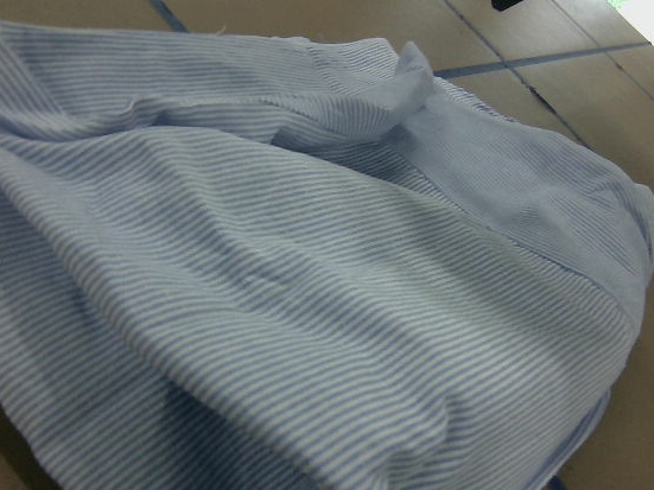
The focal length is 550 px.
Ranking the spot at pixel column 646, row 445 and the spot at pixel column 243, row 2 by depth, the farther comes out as the spot at pixel column 243, row 2.
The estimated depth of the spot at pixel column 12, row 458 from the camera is 16 cm.
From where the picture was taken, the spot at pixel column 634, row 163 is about 62 cm away.
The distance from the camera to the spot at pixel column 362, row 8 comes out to 49 cm.
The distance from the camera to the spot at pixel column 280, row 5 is 42 cm.
